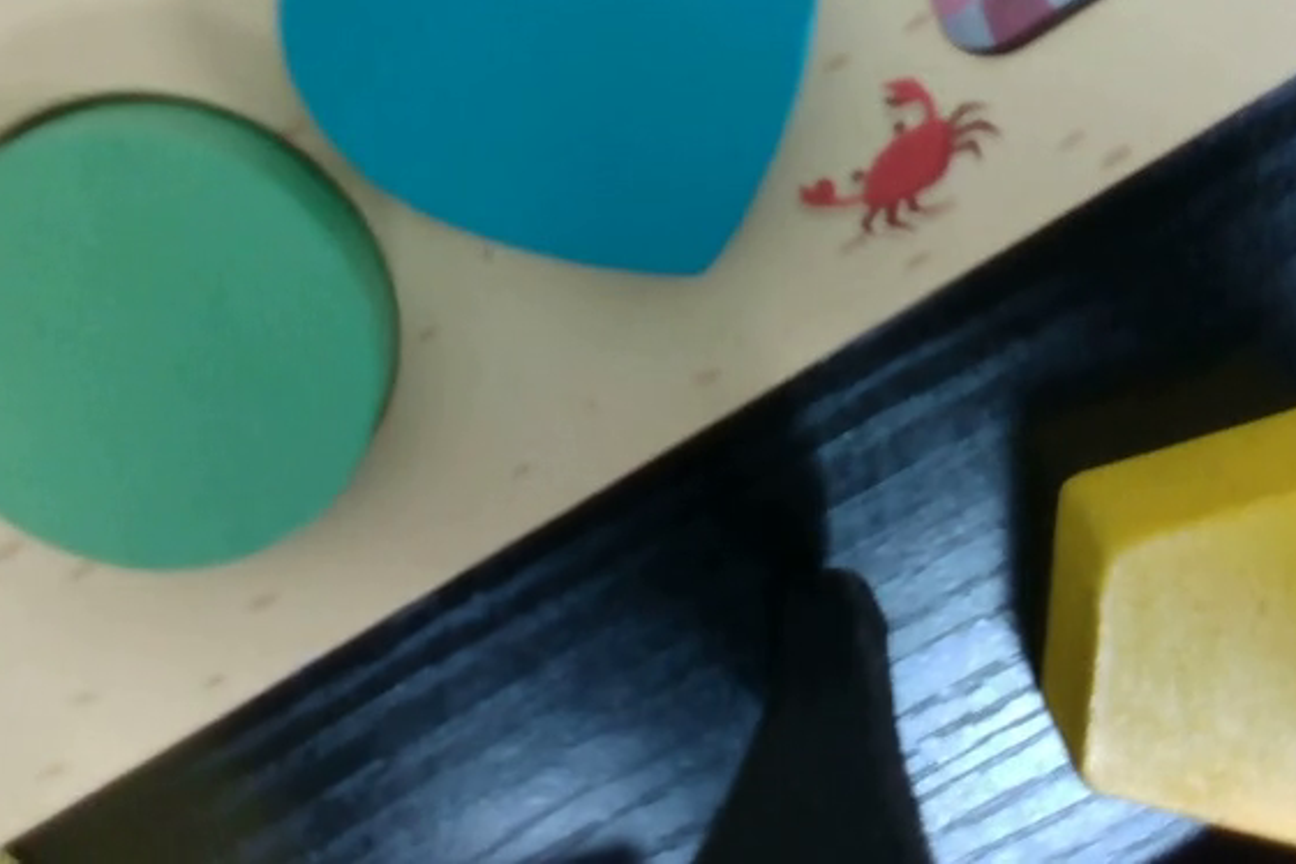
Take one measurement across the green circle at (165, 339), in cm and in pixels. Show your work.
True size ≈ 3.4 cm
Endpoints: (165, 98), (165, 567)
Size in pixels = 567 - 98 = 469 px
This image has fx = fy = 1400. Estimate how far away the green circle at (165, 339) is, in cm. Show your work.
Depth = focal length · true size / size in pixels = 1400 · 3.4 / 469 = 10.1 cm
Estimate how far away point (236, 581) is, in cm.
11.2
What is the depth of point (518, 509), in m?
0.111
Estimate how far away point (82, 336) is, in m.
0.098
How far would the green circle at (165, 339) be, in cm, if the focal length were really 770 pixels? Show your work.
Depth = focal length · true size / size in pixels = 770 · 3.4 / 469 = 5.6 cm
